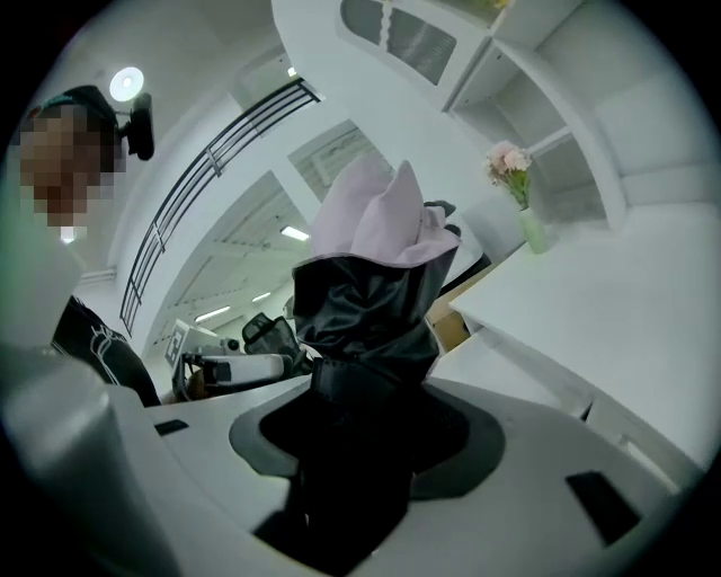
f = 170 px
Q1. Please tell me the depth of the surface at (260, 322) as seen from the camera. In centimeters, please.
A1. Roughly 138.3 cm.

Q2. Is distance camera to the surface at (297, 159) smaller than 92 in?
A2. yes

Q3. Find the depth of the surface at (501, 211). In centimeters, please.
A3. The depth is 69.6 cm.

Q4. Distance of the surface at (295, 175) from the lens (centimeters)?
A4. Estimated at 148.4 cm.

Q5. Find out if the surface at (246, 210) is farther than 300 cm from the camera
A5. no

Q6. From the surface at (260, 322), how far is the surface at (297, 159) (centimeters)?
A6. It comes to 179.6 cm.

